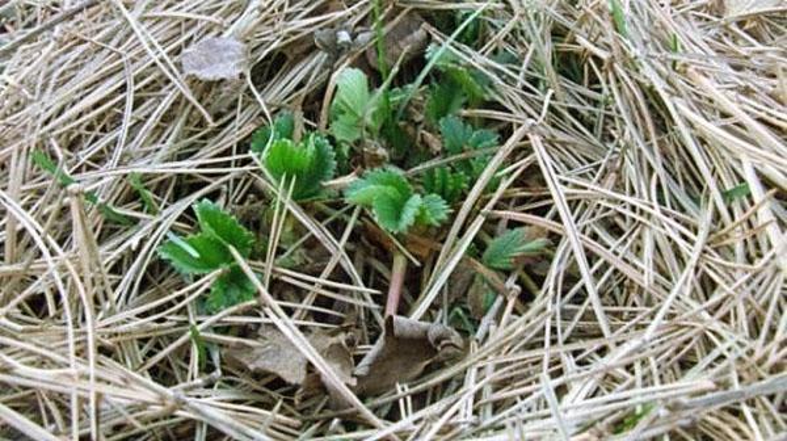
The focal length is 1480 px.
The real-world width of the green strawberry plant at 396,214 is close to three centimetres.
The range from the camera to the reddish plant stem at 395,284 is forty-eight centimetres.
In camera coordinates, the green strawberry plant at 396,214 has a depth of forty-eight centimetres.
